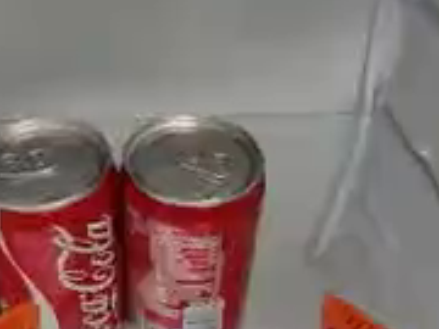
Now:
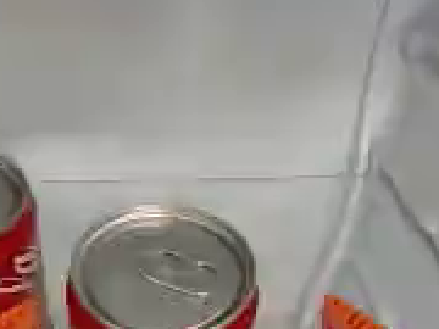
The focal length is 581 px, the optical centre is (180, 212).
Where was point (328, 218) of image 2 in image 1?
[338, 153]
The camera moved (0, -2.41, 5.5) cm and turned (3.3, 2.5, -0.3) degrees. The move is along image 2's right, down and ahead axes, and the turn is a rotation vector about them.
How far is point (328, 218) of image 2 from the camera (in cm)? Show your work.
Same point in image 1: (338, 153)
Lens distortion: small
Without the rotation = (338, 153) rotated by (-3.3, -2.5, 0.3) degrees = (311, 188)
Disparity in y = 188 − 218 = -30 px
Pixels from centre = 188 − 212 = -24 px
Depth = (focal length × move down − pixels from centre × move ahead) / disparity = (581 × (-2.41) − (-24) × 5.5) / (-30) = (-1400.21 − (-132)) / (-30) = -1268.21 / (-30) = 42.3 cm
